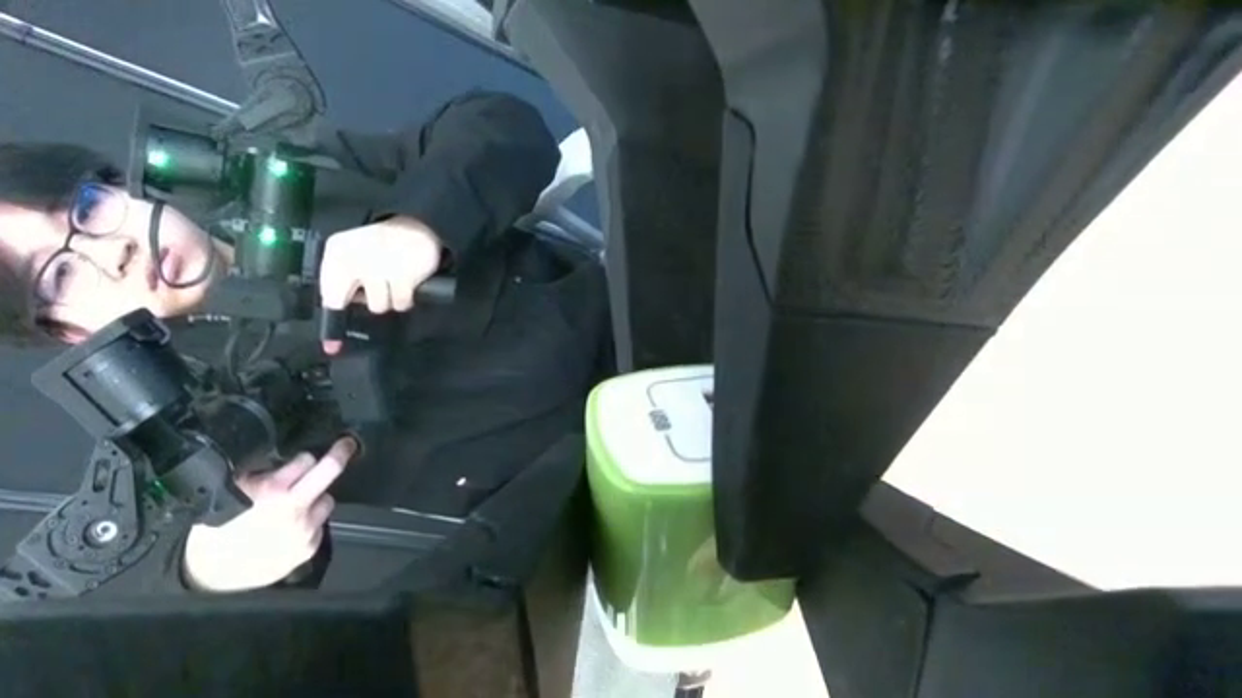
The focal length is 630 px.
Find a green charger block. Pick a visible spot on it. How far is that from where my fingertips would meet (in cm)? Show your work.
Where the fingertips would meet: pixel (696, 460), depth ≈ 10.9 cm
Green charger block: pixel (680, 611), depth ≈ 8.3 cm
Ahead = object depth - fingertip depth = 8.3 - 10.9 = -2.6 cm
Right of the fingertips ≈ -0.5 cm
Down from the fingertips ≈ 1.6 cm
Distance = √(ahead² + right² + down²) = √((-2.6)² + (-0.5)² + 1.6²) = 3.1 cm
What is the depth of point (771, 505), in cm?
7.1
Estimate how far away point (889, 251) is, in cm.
5.4
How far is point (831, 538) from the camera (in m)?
0.076
